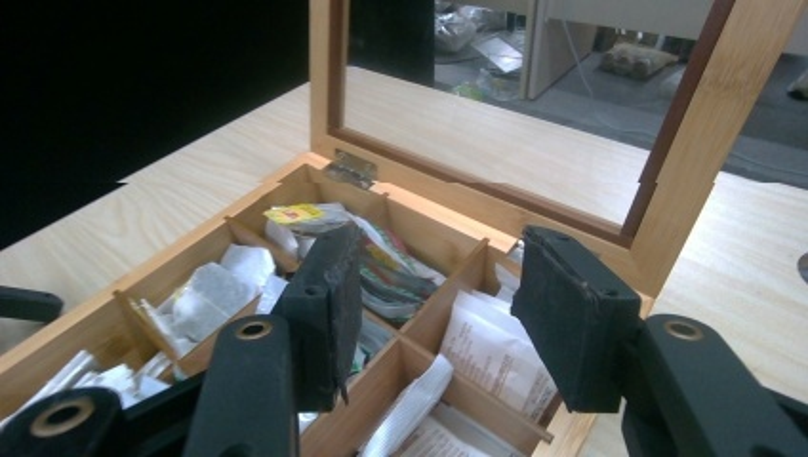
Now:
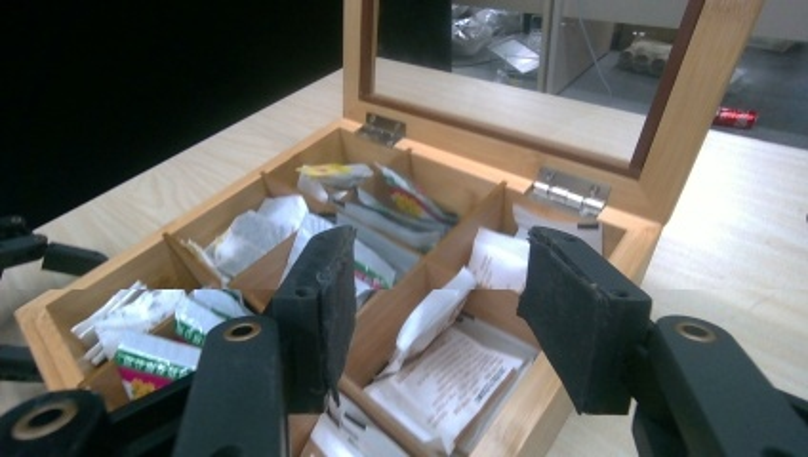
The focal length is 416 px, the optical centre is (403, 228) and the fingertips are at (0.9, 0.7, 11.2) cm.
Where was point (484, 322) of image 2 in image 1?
[460, 411]
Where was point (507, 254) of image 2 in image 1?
[488, 323]
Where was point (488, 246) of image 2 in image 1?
[468, 312]
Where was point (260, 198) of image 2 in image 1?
[224, 245]
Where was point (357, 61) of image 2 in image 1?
[325, 81]
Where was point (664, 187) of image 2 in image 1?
[657, 259]
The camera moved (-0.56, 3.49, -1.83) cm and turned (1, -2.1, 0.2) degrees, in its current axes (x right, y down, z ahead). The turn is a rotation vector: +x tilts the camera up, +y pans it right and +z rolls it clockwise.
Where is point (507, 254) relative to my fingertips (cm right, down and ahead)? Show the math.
Match in image 1: (488, 323)
Lens distortion: small
Without the rotation = (488, 323) rotated by (-1, 2.1, -0.2) degrees = (505, 331)
Disparity in y = 331 - 254 = 77 px
Pixels from centre = 331 - 228 = 103 px
Depth = (focal length · move down - pixels from centre · move ahead) / disparity = (416 · 3.49 - 103 · (-1.83)) / 77 = (1451.84 - (-188.49)) / 77 = 1640.33 / 77 = 21.3 cm
Right of the camera = (x - centre x) · depth / focal length = (507 - 403) · 21.3 / 416 = 5.3 cm
Down from the camera = (y - centre y) · depth / focal length = (254 - 228) · 21.3 / 416 = 1.3 cm
From the fingertips = (right, down, depth) - fingertips = (5.3, 1.3, 21.3) - (0.9, 0.7, 11.2) = (4.4, 0.6, 10.1) cm
Would the fingertips close on that exact spot? no
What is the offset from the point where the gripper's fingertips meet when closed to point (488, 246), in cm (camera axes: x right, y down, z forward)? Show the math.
Match in image 1: (468, 312)
Lens distortion: small
Without the rotation = (468, 312) rotated by (-1, 2.1, -0.2) degrees = (484, 320)
Disparity in y = 320 - 246 = 74 px
Pixels from centre = 320 - 228 = 92 px
Depth = (focal length · move down - pixels from centre · move ahead) / disparity = (416 · 3.49 - 92 · (-1.83)) / 74 = (1451.84 - (-168.36)) / 74 = 1620.2 / 74 = 21.9 cm
Right of the camera = (x - centre x) · depth / focal length = (488 - 403) · 21.9 / 416 = 4.5 cm
Down from the camera = (y - centre y) · depth / focal length = (246 - 228) · 21.9 / 416 = 0.9 cm
From the fingertips = (right, down, depth) - fingertips = (4.5, 0.9, 21.9) - (0.9, 0.7, 11.2) = (3.6, 0.2, 10.7) cm
Would the fingertips close on that exact spot? no
